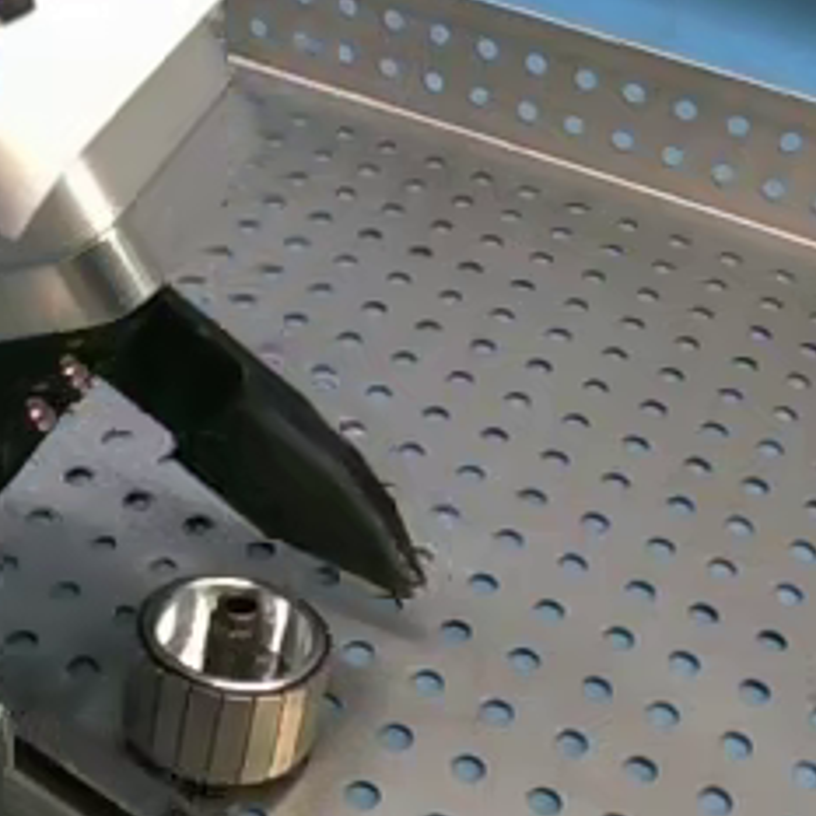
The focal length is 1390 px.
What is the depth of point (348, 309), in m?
0.344
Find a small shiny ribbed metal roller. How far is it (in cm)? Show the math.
Pixel: (225, 688)
Edges: (210, 790), (244, 579)
Size in pixels = √((244 - 210)² + (790 - 579)²) = 214 px
Actual size ≈ 3.7 cm
Distance from the camera = focal length × actual size / size in pixels = 1390 × 3.7 / 214 = 24.0 cm
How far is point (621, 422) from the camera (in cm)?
32.5
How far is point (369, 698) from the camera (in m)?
0.263
